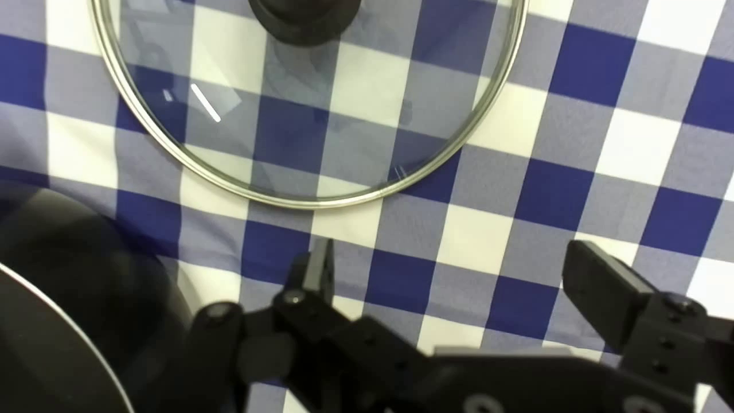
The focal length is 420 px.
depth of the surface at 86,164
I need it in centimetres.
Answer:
27.5 cm
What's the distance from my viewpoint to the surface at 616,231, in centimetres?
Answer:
28.5 cm
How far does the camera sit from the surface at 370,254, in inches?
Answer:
11.4 in
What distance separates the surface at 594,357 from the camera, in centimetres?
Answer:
30.7 cm
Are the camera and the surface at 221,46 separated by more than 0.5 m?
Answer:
no
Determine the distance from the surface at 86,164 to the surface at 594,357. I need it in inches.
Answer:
14.8 in
